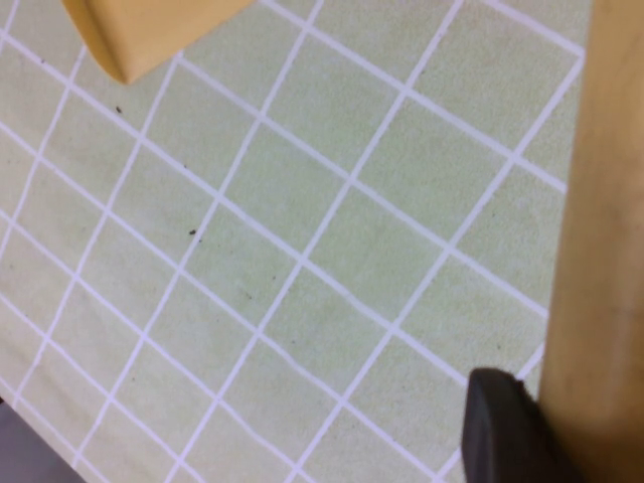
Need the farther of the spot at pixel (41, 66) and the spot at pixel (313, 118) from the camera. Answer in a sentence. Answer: As for the spot at pixel (41, 66) and the spot at pixel (313, 118), the farther away is the spot at pixel (41, 66).
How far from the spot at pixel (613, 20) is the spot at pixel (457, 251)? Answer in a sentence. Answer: Taking depth into account, the spot at pixel (457, 251) and the spot at pixel (613, 20) are 153 millimeters apart.
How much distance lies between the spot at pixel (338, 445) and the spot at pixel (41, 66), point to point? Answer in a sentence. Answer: Measured in 3D, the distance from the spot at pixel (338, 445) to the spot at pixel (41, 66) is 227 millimeters.
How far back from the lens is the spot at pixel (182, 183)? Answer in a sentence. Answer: The estimated depth of the spot at pixel (182, 183) from the camera is 275 millimeters.
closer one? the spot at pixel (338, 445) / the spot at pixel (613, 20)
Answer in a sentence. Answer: Comparing how far the spot at pixel (338, 445) and the spot at pixel (613, 20) are from the camera, the nearer is the spot at pixel (613, 20).
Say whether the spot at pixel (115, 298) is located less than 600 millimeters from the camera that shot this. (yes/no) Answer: yes
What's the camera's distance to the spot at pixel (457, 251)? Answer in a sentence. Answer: Looking through the camera, the spot at pixel (457, 251) is about 231 millimeters away.
